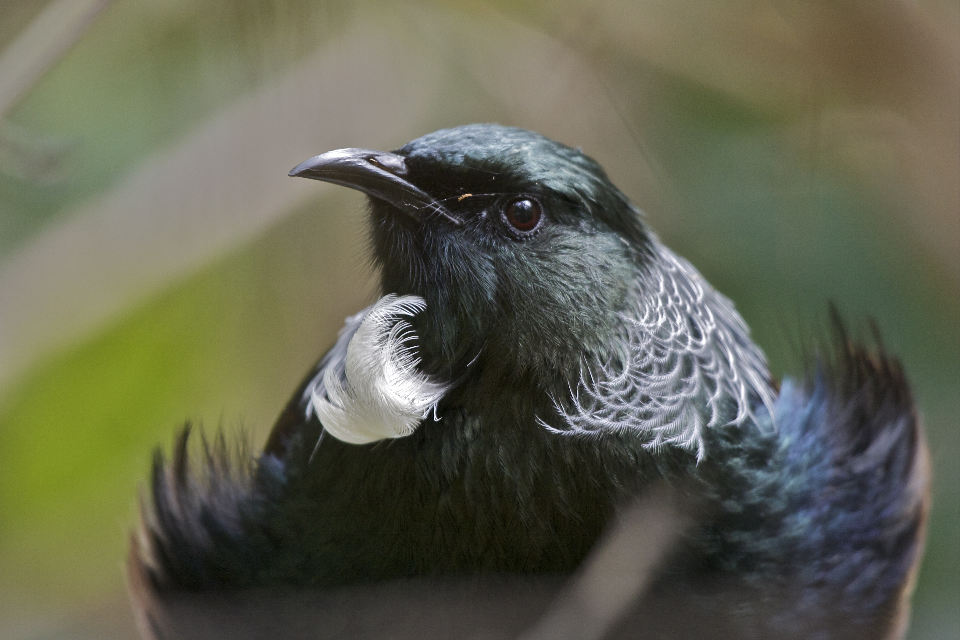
1. How far is pixel (x=137, y=210) located from the bird at (x=542, y=429)? Tell me briefly.
Looks like 9.9 cm.
2. Work out whether the bird at (x=542, y=429) or pixel (x=261, y=6) is the more distant one. Tell me briefly.
That's pixel (x=261, y=6).
3. Quick one: depth of pixel (x=137, y=210)? Tell me briefly.
Roughly 22.8 cm.
4. Find the depth of pixel (x=644, y=329). Tell me briefly.
Somewhere near 18.3 cm.
5. So how far is pixel (x=783, y=474) from pixel (x=644, y=329)? Tell me briefly.
My estimate is 3.7 cm.
6. What is the distance between the camera and pixel (x=783, y=474)? Tell me briefly.
Its depth is about 19.5 cm.
